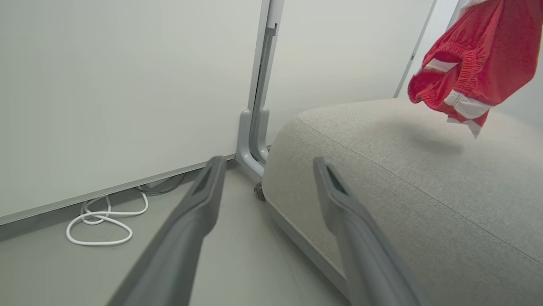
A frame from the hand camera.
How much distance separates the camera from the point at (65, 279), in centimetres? 46.0
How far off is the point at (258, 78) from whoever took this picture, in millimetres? 726
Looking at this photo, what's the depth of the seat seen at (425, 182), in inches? 13.0
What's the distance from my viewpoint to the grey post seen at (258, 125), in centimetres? 80.7
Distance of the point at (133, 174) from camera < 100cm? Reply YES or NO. YES
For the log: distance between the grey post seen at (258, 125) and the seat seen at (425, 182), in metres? 0.564
